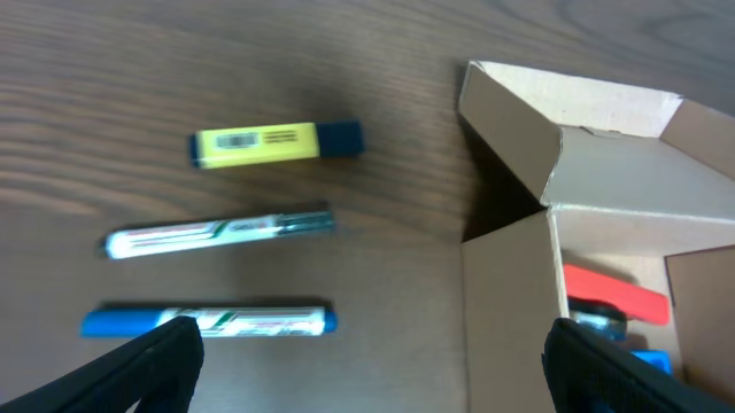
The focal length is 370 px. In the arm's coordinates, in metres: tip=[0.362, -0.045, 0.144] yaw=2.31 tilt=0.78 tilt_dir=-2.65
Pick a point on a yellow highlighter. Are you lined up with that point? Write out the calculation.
Yellow highlighter: at (276, 142)
Going straight down, the gripper lands at: (312, 327)
Error right in the image ≈ -0.030 m
Error up in the image ≈ 0.117 m
Image right, in the arm's axes = (cos(yaw), sin(yaw)) = (cos(2.31), sin(2.31)) = (-0.674, 0.739)
Image up, in the arm's axes = (-sin(yaw), cos(yaw)) = (-0.739, -0.674)
Move = error right * image right + error up * image up = -0.030 * (-0.674, 0.739) + 0.117 * (-0.739, -0.674) = (-0.066, -0.101) m
New position = tip + move = (0.362, -0.045) + (-0.066, -0.101) = (0.296, -0.146) m
Distance to move = sqrt((-0.066)^2 + (-0.101)^2) = 0.121 m
Lined up (within 0.02 m)? 0.121 >= 0.02, so no
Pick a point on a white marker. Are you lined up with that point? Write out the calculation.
White marker: at (218, 233)
Going straight down, the gripper lands at: (312, 327)
Error right in the image ≈ -0.059 m
Error up in the image ≈ 0.054 m
Image right, in the arm's axes = (cos(yaw), sin(yaw)) = (cos(2.31), sin(2.31)) = (-0.674, 0.739)
Image up, in the arm's axes = (-sin(yaw), cos(yaw)) = (-0.739, -0.674)
Move = error right * image right + error up * image up = -0.059 * (-0.674, 0.739) + 0.054 * (-0.739, -0.674) = (0.000, -0.080) m
New position = tip + move = (0.362, -0.045) + (0.000, -0.080) = (0.362, -0.125) m
Distance to move = sqrt(0.000^2 + (-0.080)^2) = 0.080 m
Lined up (within 0.02 m)? 0.080 >= 0.02, so no
